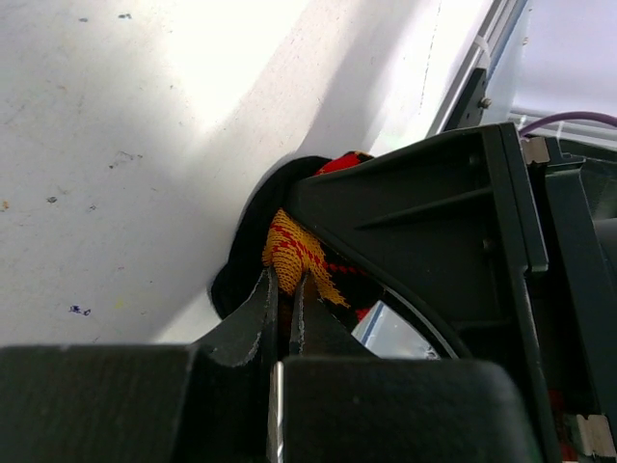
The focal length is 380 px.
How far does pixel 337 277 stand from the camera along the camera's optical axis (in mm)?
144

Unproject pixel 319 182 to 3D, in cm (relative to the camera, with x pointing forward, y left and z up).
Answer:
(14.9, -0.5, 2.0)

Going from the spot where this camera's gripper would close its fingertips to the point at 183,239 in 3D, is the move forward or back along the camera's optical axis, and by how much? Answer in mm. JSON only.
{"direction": "back", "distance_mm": 23}

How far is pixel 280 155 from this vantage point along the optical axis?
0.155m

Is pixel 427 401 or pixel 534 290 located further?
pixel 534 290

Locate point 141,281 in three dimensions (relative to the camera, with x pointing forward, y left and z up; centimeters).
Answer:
(11.8, 5.2, -1.5)

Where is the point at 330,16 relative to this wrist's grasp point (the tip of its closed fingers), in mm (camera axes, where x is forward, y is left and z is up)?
(2, -15, 106)

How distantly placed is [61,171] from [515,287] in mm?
123

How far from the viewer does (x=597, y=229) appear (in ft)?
0.400

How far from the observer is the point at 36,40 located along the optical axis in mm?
76

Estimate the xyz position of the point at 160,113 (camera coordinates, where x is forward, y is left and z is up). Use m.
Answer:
(0.104, 0.041, 0.034)

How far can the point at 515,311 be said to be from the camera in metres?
0.106

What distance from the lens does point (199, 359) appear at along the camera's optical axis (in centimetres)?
3.8

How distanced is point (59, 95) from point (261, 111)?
0.068 meters

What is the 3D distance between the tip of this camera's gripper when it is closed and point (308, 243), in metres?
0.017

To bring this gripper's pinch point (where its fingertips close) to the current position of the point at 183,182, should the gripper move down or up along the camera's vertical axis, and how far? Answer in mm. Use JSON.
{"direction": "up", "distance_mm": 34}

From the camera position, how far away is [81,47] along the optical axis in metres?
0.083

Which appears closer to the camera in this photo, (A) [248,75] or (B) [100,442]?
(B) [100,442]

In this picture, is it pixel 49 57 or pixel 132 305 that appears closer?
pixel 49 57

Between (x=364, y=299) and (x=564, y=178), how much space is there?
79 millimetres

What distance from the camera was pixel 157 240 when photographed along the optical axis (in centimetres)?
11.7

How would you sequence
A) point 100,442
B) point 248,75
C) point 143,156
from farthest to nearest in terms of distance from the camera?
1. point 248,75
2. point 143,156
3. point 100,442

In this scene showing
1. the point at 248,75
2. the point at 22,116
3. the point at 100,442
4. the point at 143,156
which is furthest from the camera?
the point at 248,75

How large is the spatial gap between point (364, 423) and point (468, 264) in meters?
0.104

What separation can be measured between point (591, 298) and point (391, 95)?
0.160m

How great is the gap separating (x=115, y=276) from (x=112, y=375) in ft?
0.285

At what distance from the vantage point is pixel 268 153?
0.486 ft
